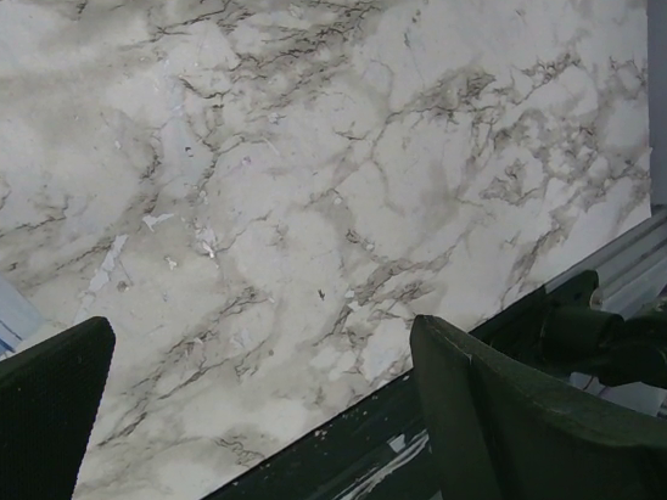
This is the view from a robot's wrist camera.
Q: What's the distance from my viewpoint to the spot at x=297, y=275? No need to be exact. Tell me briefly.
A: In this image, the depth of the spot at x=297, y=275 is roughly 35 centimeters.
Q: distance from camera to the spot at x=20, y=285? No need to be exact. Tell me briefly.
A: The spot at x=20, y=285 appears at a camera distance of 24 centimeters.
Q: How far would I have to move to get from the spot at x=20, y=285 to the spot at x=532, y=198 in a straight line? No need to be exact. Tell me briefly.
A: The distance from the spot at x=20, y=285 to the spot at x=532, y=198 is 44 centimeters.
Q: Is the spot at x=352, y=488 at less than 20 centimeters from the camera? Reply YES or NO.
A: NO
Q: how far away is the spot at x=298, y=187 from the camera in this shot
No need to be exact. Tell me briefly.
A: The distance from the camera to the spot at x=298, y=187 is 34 centimeters.
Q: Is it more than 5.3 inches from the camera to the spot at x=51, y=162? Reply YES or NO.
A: YES
